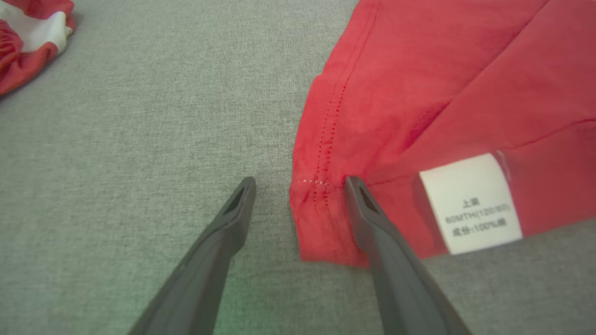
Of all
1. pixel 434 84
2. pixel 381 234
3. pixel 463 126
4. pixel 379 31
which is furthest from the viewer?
pixel 379 31

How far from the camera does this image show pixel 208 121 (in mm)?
119

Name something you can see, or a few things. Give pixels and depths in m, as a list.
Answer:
- garment [419, 93]: 0.118 m
- white label [470, 205]: 0.079 m

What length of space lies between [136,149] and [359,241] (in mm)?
117

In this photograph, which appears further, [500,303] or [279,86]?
[279,86]

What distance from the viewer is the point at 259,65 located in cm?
13.8

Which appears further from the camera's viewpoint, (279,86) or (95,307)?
(279,86)

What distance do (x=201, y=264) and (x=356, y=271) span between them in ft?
0.196

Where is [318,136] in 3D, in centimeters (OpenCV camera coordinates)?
(1.0, -2.1, 11.2)

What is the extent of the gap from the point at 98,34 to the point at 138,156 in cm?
13.4

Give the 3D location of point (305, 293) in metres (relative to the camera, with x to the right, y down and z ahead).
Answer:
(0.003, 0.046, 0.088)

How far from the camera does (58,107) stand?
126mm

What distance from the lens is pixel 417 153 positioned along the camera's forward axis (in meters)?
0.095

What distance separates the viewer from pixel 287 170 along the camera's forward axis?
107mm

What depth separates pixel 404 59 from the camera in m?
0.132

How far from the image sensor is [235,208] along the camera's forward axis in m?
0.089

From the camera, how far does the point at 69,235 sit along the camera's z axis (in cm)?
9.5

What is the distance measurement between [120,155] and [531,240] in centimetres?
20.1
